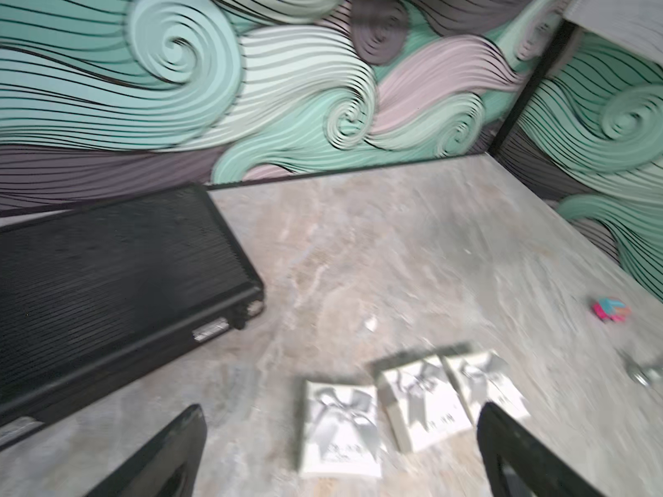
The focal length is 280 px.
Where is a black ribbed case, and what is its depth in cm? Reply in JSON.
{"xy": [77, 301], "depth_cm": 27.3}
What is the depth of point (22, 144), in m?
0.373
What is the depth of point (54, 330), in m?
0.254
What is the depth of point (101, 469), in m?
0.249
